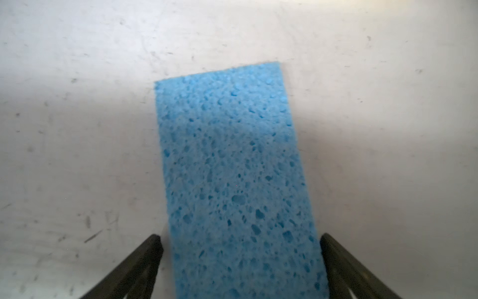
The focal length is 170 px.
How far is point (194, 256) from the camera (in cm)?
8.2
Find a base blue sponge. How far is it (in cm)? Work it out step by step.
Position in the image: (246, 246)
Edges: (166, 197), (304, 179)
Apparent span = sqrt((304 - 166)^2 + (197 - 179)^2) = 139 px
True span: about 7.1 cm
Depth = focal length * true span / apparent span = 170 * 7.1 / 139 = 8.7 cm
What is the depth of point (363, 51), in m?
0.11
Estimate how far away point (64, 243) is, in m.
0.10
